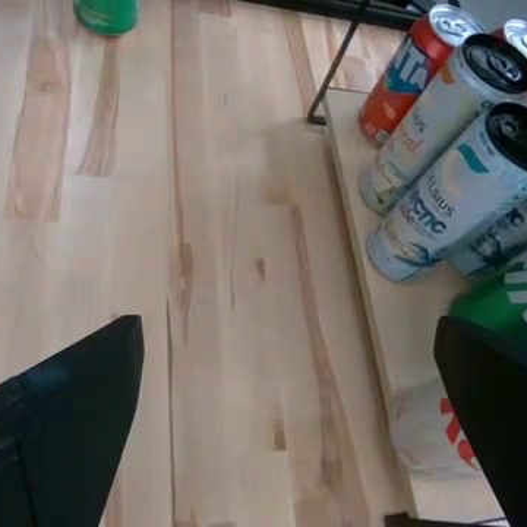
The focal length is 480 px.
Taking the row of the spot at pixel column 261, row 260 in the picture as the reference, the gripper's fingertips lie below it.
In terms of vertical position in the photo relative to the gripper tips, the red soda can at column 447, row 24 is further up.
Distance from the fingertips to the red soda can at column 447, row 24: 366 mm.
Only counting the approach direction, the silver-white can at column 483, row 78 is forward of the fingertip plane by 232 mm.
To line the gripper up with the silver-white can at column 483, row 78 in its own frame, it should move 135 mm to the right and 59 mm up.
